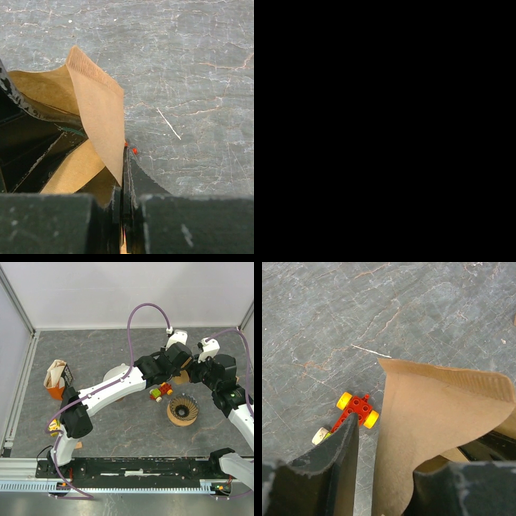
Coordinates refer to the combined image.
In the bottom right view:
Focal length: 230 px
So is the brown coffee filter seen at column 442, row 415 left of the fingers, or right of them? Right
